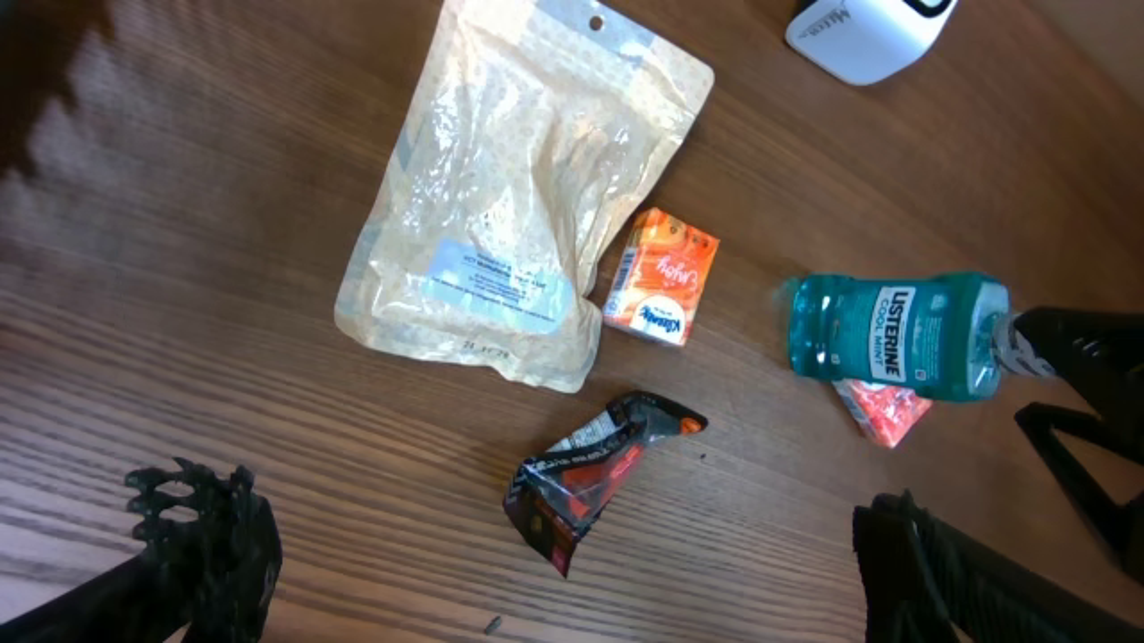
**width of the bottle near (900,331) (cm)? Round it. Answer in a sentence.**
The physical width of the bottle near (900,331) comes out to 6 cm.

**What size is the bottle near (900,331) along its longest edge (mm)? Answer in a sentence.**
A ruler laid along the bottle near (900,331) would read about 124 mm.

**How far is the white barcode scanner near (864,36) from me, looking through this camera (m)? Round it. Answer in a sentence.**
The white barcode scanner near (864,36) appears at a camera distance of 0.39 m.

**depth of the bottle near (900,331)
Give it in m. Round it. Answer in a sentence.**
The bottle near (900,331) is at a depth of 0.35 m.

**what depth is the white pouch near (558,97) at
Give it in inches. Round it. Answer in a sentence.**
Looking through the camera, the white pouch near (558,97) is about 13 in away.

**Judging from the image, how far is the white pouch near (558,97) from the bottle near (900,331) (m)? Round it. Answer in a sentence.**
A string stretched from the white pouch near (558,97) to the bottle near (900,331) would measure 0.24 m.

